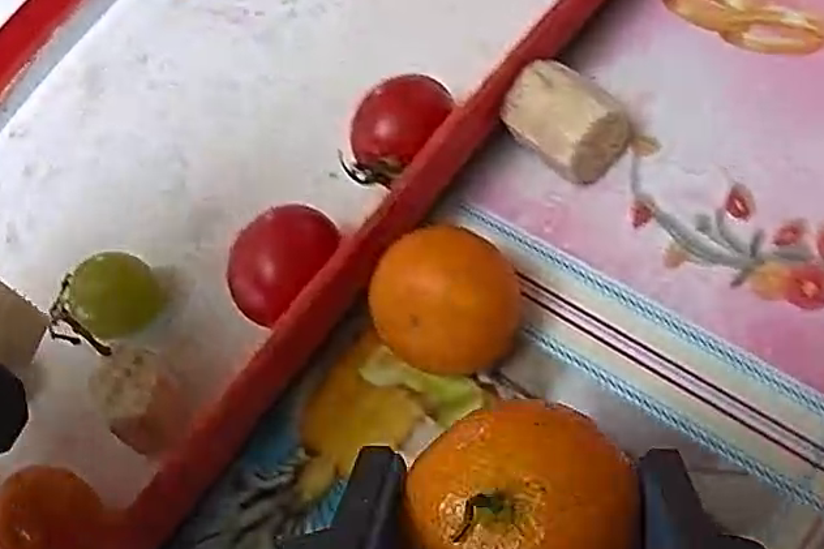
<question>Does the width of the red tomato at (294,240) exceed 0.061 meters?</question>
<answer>nope</answer>
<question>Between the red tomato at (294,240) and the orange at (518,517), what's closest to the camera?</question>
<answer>The orange is closest.</answer>
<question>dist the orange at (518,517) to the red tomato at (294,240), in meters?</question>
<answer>My estimate is 0.116 meters.</answer>
